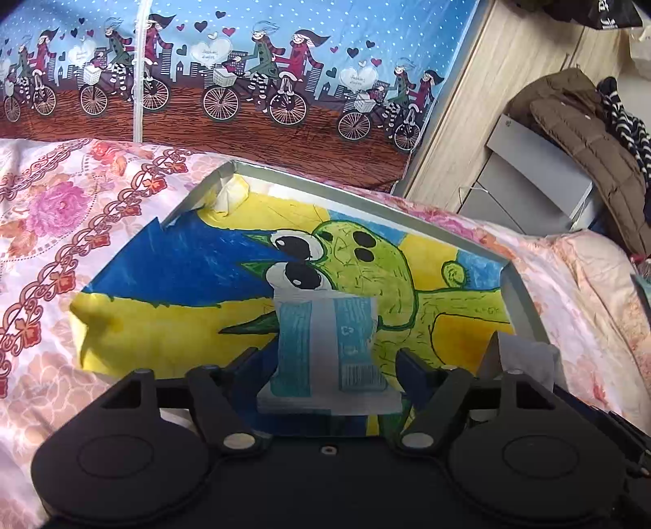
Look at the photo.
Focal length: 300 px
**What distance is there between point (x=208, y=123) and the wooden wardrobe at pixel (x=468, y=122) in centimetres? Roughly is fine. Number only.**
80

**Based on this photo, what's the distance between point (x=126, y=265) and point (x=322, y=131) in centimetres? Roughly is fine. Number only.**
77

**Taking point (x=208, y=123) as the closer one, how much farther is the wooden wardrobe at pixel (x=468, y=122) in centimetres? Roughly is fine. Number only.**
12

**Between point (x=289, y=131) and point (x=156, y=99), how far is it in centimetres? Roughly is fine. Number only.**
40

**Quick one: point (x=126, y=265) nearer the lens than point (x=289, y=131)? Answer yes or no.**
yes

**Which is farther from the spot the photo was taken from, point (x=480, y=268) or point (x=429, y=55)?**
point (x=429, y=55)

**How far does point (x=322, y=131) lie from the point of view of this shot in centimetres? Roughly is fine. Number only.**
80

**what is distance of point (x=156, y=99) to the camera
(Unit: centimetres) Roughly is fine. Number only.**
62

